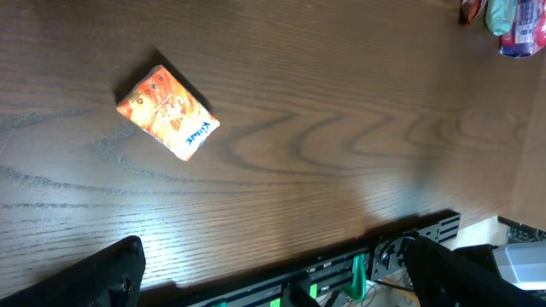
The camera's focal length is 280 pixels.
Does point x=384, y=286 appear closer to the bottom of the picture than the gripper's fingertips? yes
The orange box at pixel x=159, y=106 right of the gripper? no
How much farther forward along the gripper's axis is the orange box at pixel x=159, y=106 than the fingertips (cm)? 15.6
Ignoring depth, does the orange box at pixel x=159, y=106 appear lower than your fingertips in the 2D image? no
